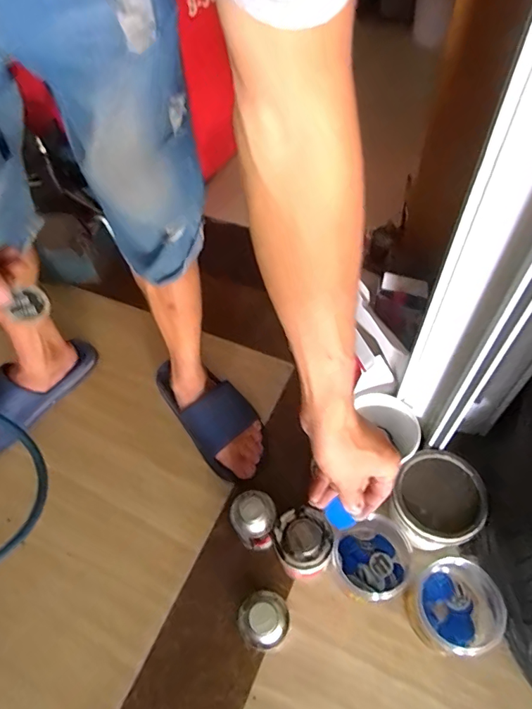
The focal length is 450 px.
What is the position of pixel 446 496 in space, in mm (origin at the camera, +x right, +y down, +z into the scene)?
(257, 202, 648)

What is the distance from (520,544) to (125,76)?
650 mm

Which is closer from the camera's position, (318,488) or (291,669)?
(318,488)

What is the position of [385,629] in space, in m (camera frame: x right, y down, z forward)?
(0.173, 0.399, 0.657)

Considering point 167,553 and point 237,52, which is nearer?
point 237,52

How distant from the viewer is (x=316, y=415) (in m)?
0.407

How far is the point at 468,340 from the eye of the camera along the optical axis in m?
0.616

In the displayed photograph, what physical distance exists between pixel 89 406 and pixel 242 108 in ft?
2.562

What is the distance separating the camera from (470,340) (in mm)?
616

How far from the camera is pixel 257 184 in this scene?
30.1 cm

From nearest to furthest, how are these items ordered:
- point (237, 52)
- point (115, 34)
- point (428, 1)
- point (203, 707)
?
point (237, 52), point (115, 34), point (203, 707), point (428, 1)

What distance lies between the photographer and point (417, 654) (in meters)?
0.638

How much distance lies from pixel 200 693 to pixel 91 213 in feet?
3.057

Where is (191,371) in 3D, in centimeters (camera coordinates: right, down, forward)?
(-12.3, 2.9, 75.4)

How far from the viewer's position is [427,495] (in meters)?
0.658

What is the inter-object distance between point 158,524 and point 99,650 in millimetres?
190

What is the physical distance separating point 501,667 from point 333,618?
8.88 inches

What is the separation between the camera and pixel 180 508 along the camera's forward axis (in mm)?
777

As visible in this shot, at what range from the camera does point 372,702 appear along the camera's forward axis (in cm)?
61.2

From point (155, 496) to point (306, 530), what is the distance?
30.1 centimetres

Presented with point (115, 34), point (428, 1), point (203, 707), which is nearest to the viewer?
point (115, 34)

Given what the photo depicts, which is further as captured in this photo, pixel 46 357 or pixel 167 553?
pixel 46 357

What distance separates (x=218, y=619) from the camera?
2.208ft
